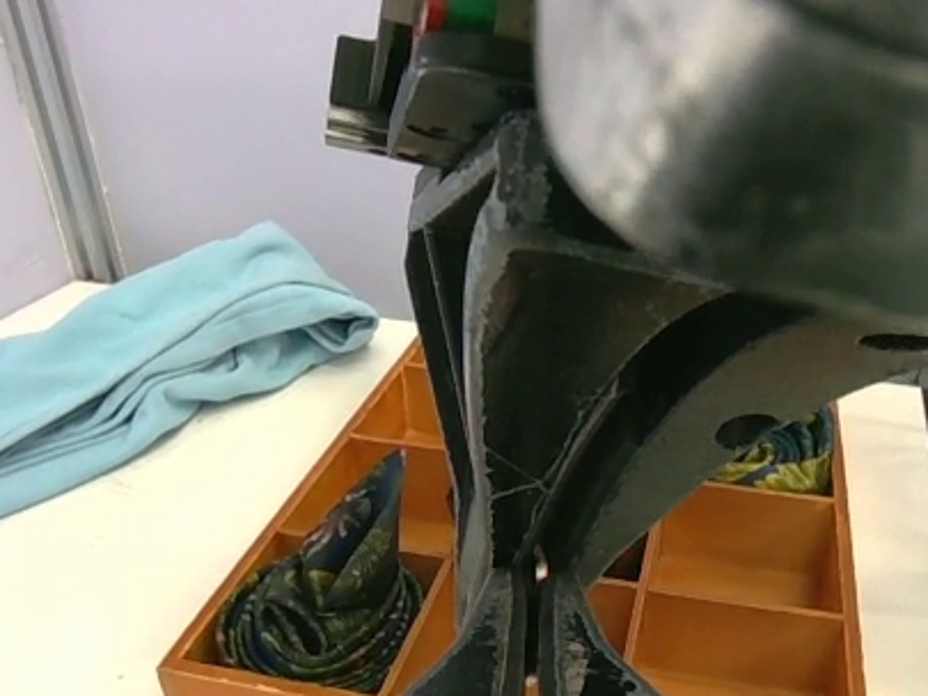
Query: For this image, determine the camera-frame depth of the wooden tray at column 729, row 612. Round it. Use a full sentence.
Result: The camera's distance to the wooden tray comes out to 37 centimeters.
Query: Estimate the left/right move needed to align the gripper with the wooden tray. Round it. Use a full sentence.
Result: The arm's lateral step to align the jaws with the wooden tray is 8 centimeters to the right.
